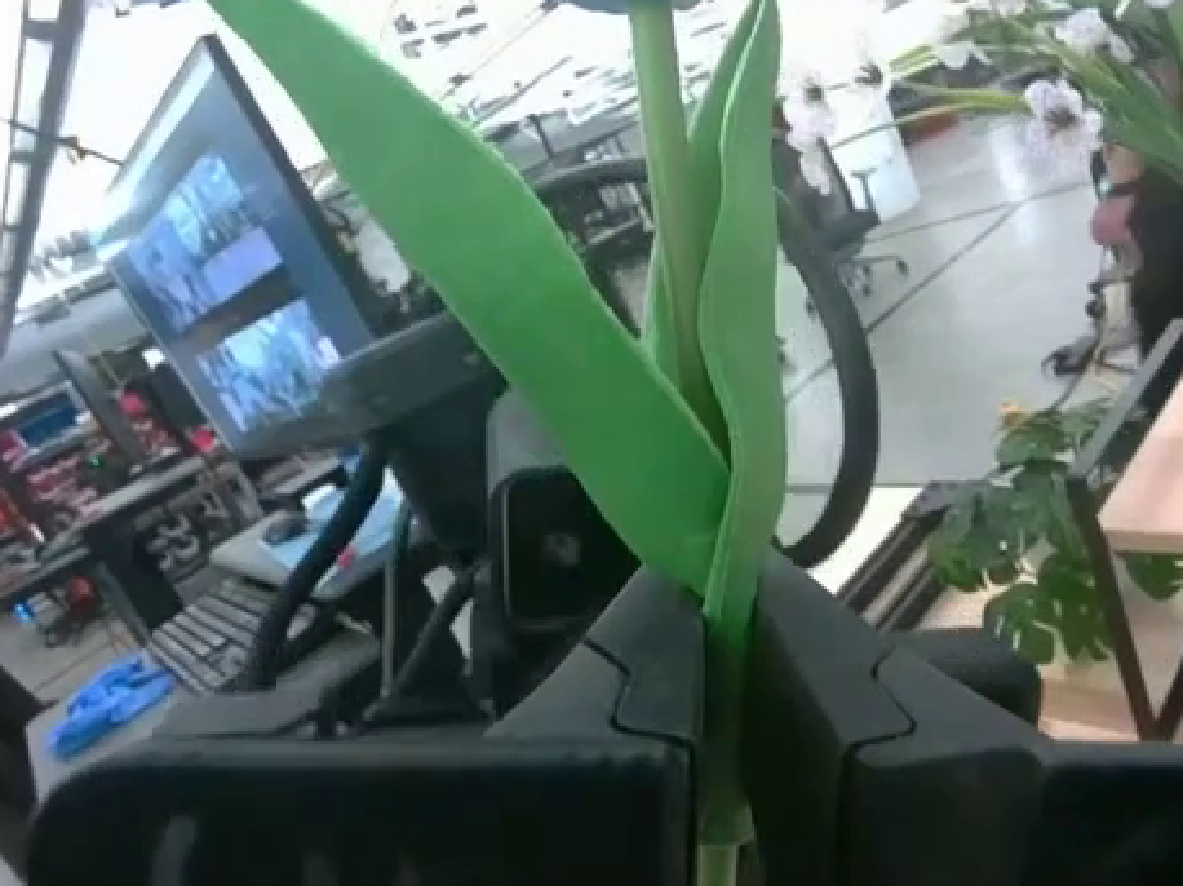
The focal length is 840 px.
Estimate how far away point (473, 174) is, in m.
0.09
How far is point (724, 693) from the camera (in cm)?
9.2
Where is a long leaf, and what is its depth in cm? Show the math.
Location: (453, 202)
Endpoints: (429, 282), (535, 199)
Span in pixels = sqrt((535 - 429)**2 + (282 - 199)**2) = 135 px
Actual span ~ 1.5 cm
Depth = focal length * actual span / span in pixels = 840 * 1.5 / 135 = 9.3 cm
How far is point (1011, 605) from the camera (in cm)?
53.8
